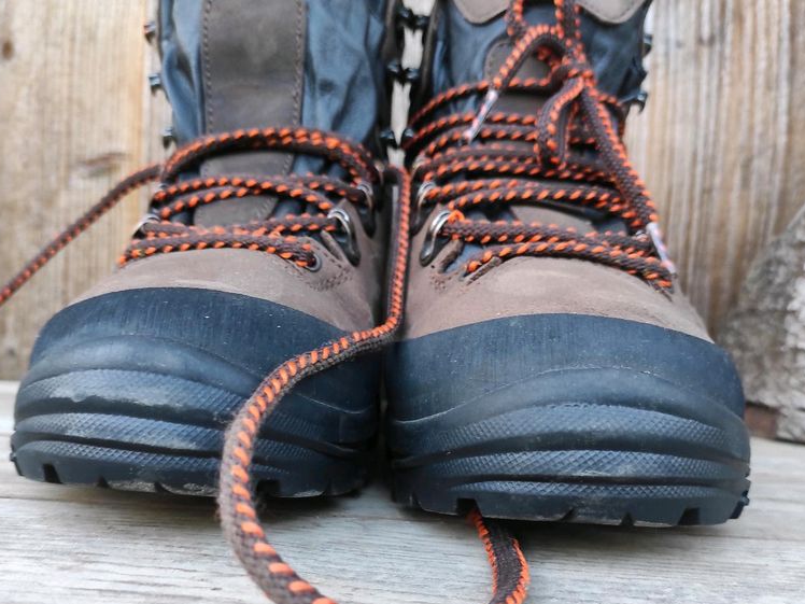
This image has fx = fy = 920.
Which one is closer up, the brown suede leather upper located at (270, 279) or pixel (177, 417)? pixel (177, 417)
How far is the black rubber toe cap located at (187, 394) away from the brown suede leather upper located at (270, 279), in m? 0.062
i need the depth for the black rubber toe cap located at (187, 394)
In m, please. 0.284
distance from camera to pixel (641, 388), in m? 0.287
Estimate the camera's range to pixel (333, 34). In m, please. 0.397
